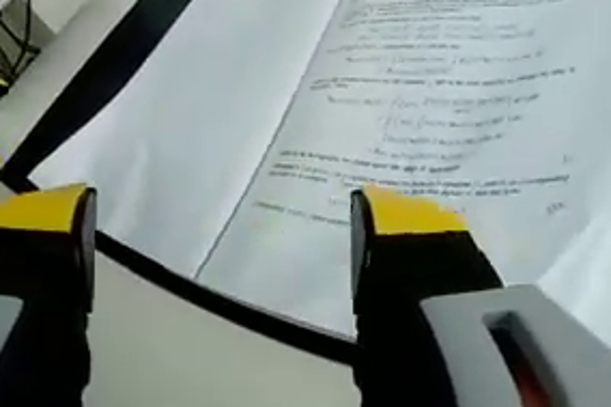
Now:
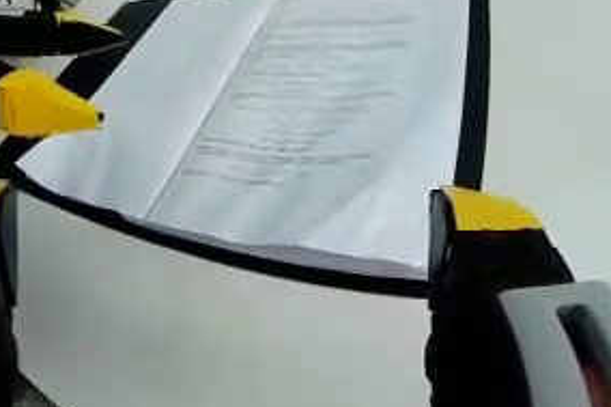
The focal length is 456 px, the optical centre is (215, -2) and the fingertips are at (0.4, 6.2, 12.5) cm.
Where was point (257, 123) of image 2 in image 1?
[365, 126]
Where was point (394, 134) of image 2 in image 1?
[590, 142]
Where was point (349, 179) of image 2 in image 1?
[535, 225]
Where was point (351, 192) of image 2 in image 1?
[548, 248]
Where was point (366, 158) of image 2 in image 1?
[555, 183]
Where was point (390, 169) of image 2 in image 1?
[600, 202]
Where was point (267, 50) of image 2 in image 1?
[364, 13]
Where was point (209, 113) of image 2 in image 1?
[288, 109]
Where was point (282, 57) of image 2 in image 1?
[389, 21]
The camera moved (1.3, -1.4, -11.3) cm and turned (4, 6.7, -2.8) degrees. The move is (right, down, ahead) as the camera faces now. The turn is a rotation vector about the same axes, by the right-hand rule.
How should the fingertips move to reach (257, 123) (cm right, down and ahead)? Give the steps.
In image 1: (365, 126)
Lens distortion: too large to triangulate
Depth ≈ 30.8 cm
Right of the camera ≈ 2.9 cm
Down from the camera ≈ 8.7 cm
From the fingertips = (right, down, depth) − fingertips = (2.9, 8.7, 30.8) − (0.4, 6.2, 12.5) = (2.5, 2.5, 18.3) cm
Between the fingers? no
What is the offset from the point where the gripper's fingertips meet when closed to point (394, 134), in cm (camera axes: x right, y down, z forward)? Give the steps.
In image 1: (590, 142)
Lens distortion: too large to triangulate
Depth ≈ 24.0 cm
Right of the camera ≈ 10.3 cm
Down from the camera ≈ 7.8 cm
From the fingertips = (right, down, depth) − fingertips = (10.3, 7.8, 24.0) − (0.4, 6.2, 12.5) = (9.9, 1.6, 11.5) cm
Between the fingers? no
